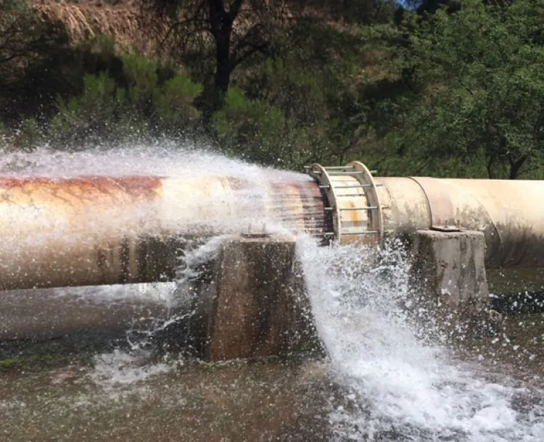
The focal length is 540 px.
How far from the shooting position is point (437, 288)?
13.1 ft

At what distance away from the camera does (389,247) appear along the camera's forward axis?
4.12m

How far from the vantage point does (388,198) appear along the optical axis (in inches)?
166

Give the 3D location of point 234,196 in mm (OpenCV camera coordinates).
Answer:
(-261, -175, 3785)

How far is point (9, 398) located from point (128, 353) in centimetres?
82

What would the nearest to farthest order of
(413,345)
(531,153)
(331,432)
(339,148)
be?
(331,432) → (413,345) → (531,153) → (339,148)

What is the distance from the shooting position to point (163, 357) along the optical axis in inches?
141

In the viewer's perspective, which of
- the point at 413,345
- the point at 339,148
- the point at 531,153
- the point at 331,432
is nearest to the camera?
the point at 331,432

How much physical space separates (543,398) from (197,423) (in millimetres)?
2000

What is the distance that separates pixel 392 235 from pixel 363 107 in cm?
820

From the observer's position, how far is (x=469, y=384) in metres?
3.30

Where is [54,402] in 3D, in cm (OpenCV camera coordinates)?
(-119, 99, 295)

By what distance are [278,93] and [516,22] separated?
401cm

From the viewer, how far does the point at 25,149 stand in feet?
23.1

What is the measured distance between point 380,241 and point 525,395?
1.40m

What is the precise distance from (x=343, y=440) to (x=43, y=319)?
268 cm

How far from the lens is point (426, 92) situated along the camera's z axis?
11117mm

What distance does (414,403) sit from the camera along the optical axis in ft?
10.0

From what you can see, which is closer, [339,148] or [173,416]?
[173,416]

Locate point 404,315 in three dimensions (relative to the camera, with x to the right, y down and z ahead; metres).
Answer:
(0.98, 0.70, 4.00)

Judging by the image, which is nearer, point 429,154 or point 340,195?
point 340,195

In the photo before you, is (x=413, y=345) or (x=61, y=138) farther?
(x=61, y=138)

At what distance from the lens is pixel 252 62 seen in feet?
36.4
